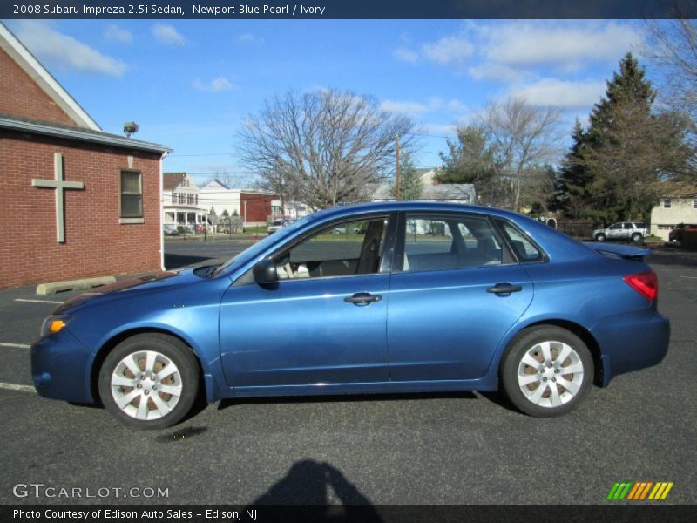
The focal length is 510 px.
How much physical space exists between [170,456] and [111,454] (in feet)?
1.27

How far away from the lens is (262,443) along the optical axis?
11.1 feet

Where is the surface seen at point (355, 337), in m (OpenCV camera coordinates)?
(0.05, 0.54, 3.58)

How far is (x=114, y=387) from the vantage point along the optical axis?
3586 mm

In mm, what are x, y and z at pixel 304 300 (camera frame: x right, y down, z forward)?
(-314, 276, 3605)

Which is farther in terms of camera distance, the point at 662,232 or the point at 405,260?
the point at 662,232

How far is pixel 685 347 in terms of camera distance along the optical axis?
19.2ft

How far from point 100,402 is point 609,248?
4.42 m

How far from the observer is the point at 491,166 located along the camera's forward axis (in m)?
58.3

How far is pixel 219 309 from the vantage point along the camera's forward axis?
358cm

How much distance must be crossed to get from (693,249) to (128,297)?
36670mm

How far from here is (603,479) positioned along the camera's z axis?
2.93 m

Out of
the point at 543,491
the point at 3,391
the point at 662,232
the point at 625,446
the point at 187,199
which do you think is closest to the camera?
the point at 543,491

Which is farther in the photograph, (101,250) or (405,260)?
(101,250)

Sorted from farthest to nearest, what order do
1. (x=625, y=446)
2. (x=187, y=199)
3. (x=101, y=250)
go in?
(x=187, y=199), (x=101, y=250), (x=625, y=446)

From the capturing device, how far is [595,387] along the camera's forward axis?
4.50 metres

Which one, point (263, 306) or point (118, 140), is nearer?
point (263, 306)

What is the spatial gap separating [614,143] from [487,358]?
113 ft

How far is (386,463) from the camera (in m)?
3.12

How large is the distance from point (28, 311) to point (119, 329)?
595 centimetres

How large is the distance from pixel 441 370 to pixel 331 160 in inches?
1521

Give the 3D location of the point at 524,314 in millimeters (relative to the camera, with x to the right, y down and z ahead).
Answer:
(1276, 383, 3676)

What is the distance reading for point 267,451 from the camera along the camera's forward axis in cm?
328
